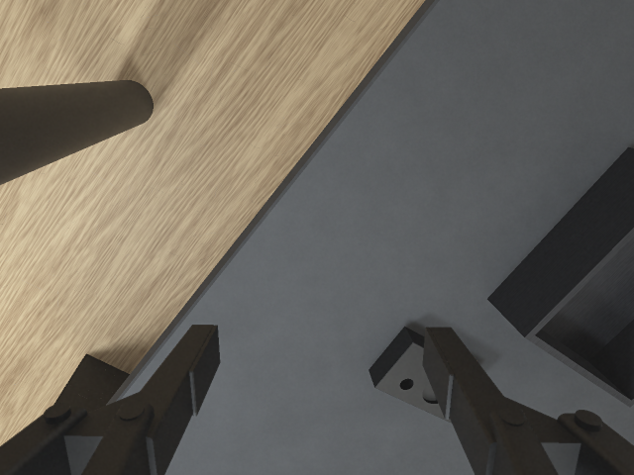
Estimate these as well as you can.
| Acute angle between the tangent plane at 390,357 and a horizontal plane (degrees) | 90 |
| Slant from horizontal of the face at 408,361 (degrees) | 0 |
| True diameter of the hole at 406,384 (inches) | 0.5 |
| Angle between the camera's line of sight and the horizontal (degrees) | 67 |
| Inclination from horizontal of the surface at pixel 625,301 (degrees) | 0 |
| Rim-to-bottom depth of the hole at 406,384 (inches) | 0.4 |
